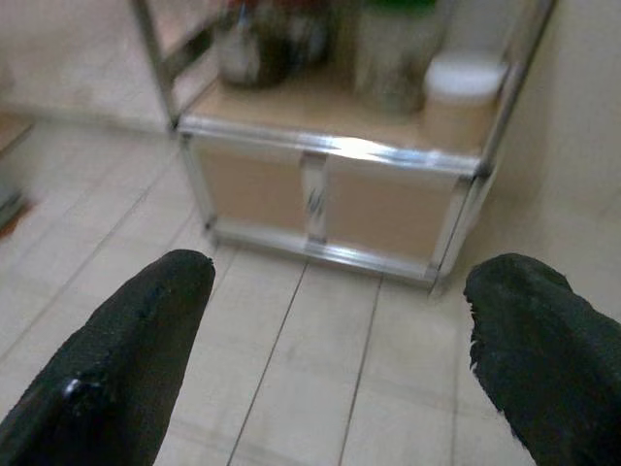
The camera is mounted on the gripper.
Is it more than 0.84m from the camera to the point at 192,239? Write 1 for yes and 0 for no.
1
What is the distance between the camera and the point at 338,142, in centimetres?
Somewhere near 76.4cm.
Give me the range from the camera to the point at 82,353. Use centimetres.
That's 6.0cm.
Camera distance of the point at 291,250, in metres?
Roughly 0.993m from the viewpoint.
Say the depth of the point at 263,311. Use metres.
Close to 0.945m.
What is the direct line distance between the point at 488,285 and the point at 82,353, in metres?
Estimated: 0.082m.
